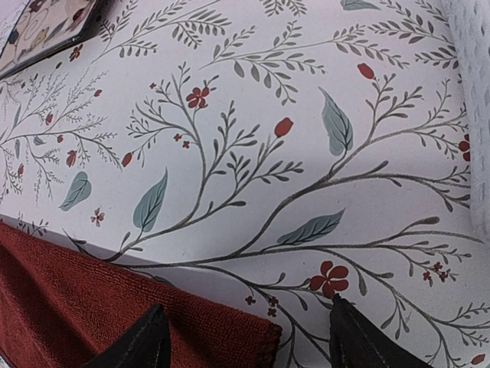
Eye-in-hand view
Query: Along the approach vector, what's the offset from the TCP to the red towel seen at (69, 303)?
Result: Roughly 0.6 in
Query: Up or down, in the image from the gripper's camera, to point the fingers at the red towel?
Result: Down
Query: Please say if the red towel is on the left or right of the tool.
Result: Left
